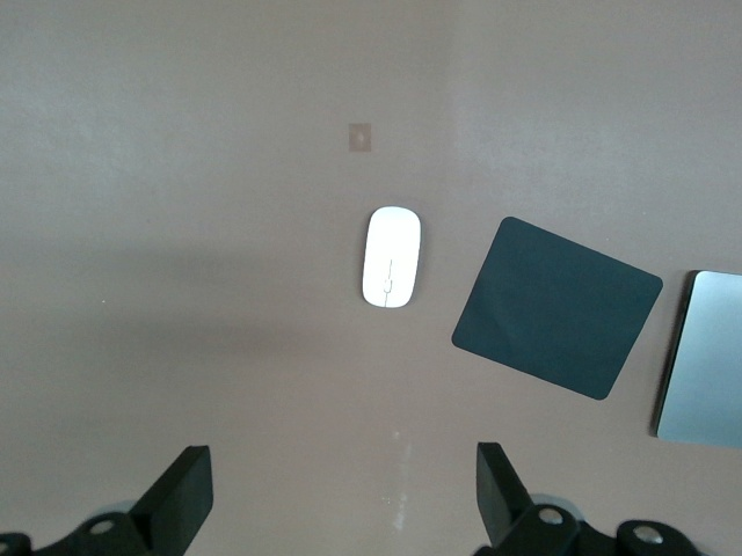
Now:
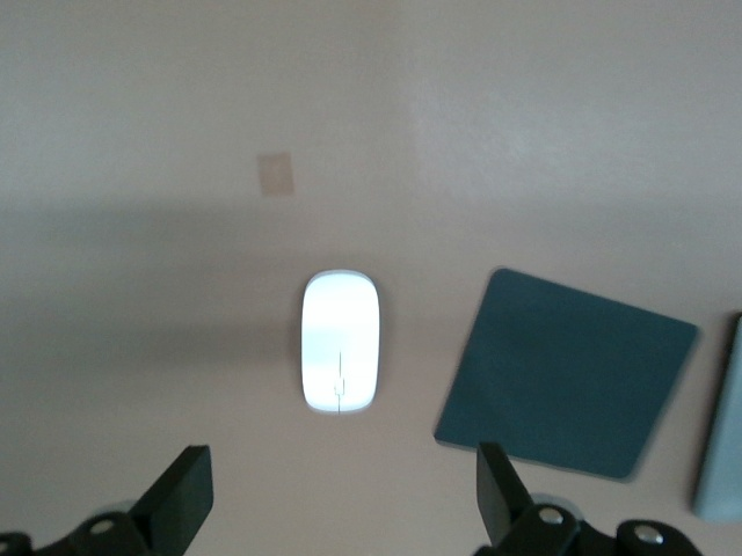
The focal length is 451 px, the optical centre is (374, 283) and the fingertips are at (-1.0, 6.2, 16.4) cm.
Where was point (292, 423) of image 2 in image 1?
[351, 312]
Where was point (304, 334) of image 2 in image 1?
[367, 248]
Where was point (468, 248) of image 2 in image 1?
[488, 200]
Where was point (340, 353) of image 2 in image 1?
[391, 260]
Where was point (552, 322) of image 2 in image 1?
[546, 262]
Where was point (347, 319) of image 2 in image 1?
[398, 238]
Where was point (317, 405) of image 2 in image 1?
[370, 300]
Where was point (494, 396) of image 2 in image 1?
[498, 313]
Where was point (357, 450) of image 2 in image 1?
[394, 340]
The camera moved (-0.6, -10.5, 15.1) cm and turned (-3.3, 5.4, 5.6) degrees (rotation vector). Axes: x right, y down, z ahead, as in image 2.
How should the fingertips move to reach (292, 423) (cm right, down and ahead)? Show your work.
Same point in image 1: (351, 312)
Lens distortion: small
Corrected for the turn = (351, 312) rotated by (3.3, -5.4, -5.6) degrees = (310, 290)
Disparity in y = 290 - 423 = -133 px
Pixels from centre = 290 - 283 = 7 px
Depth = (focal length * move down - pixels from centre * move ahead) / disparity = (451 * (-10.5) - 7 * 15.1) / (-133) = (-4735.5 - 105.7) / (-133) = -4841.2 / (-133) = 36.4 cm
Right of the camera = (x - centre x) * depth / focal length = (292 - 374) * 36.4 / 451 = -6.6 cm
Down from the camera = (y - centre y) * depth / focal length = (423 - 283) * 36.4 / 451 = 11.3 cm
From the fingertips = (right, down, depth) - fingertips = (-6.6, 11.3, 36.4) - (-1.0, 6.2, 16.4) = (-5.6, 5.1, 20.0) cm
Between the fingers? no
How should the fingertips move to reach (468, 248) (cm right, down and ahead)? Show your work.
Same point in image 1: (488, 200)
Lens distortion: small
Corrected for the turn = (488, 200) rotated by (3.3, -5.4, -5.6) degrees = (435, 166)
Disparity in y = 166 - 248 = -82 px
Pixels from centre = 166 - 283 = -117 px
Depth = (focal length * move down - pixels from centre * move ahead) / disparity = (451 * (-10.5) - (-117) * 15.1) / (-82) = (-4735.5 - (-1766.7)) / (-82) = -2968.8 / (-82) = 36.2 cm
Right of the camera = (x - centre x) * depth / focal length = (468 - 374) * 36.2 / 451 = 7.5 cm
Down from the camera = (y - centre y) * depth / focal length = (248 - 283) * 36.2 / 451 = -2.8 cm
From the fingertips = (right, down, depth) - fingertips = (7.5, -2.8, 36.2) - (-1.0, 6.2, 16.4) = (8.5, -9.0, 19.8) cm
Between the fingers? no
